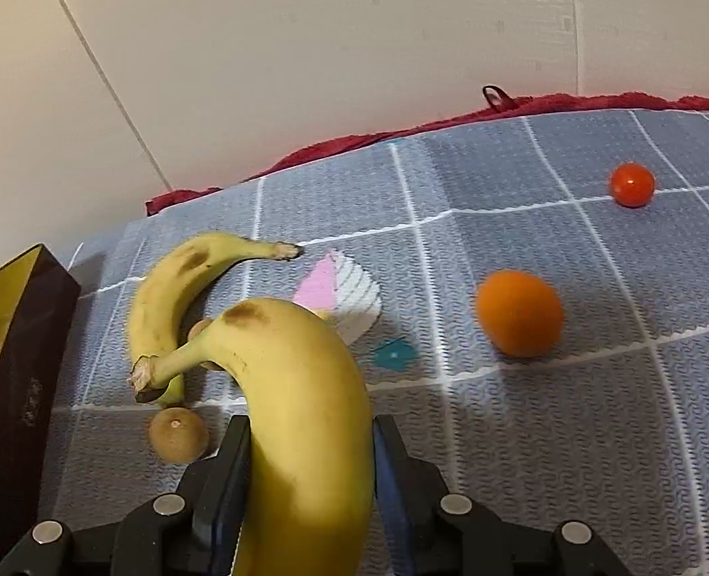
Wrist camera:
1. am i right that point x=129, y=442 is further from camera than the raised banana at x=299, y=438
(yes/no)
Yes
2. am i right that point x=350, y=391 is further from camera than point x=475, y=38
(yes/no)
No
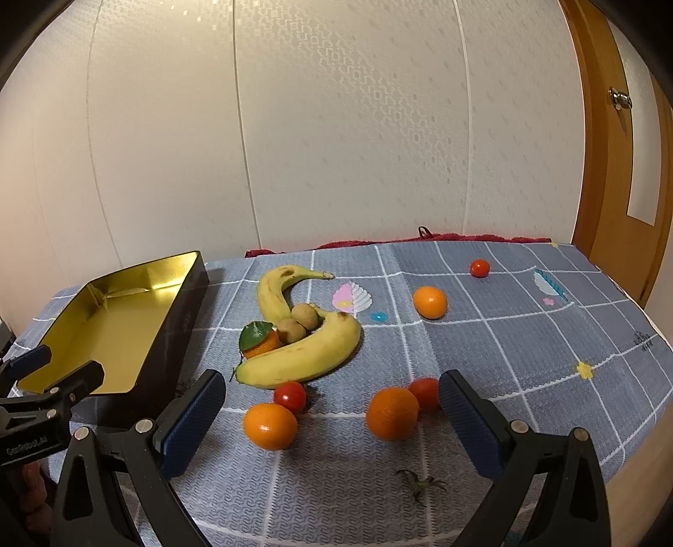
3. am i right that the empty gold-lined tin tray at x=185, y=312 is further from camera than the dry green stem at x=419, y=484
(yes/no)
Yes
4. am i right that point x=192, y=304 is further from camera than point x=427, y=142
(yes/no)
No
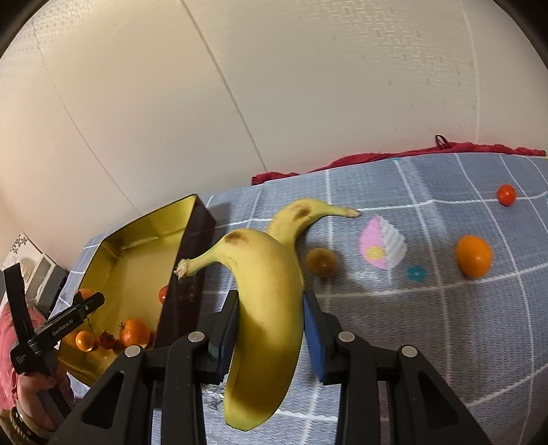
5. am i right that point x=193, y=63 is further from camera than the banana at x=266, y=308
(yes/no)
Yes
6. am i right that point x=325, y=187 is further from camera than point x=380, y=276
(yes/no)
Yes
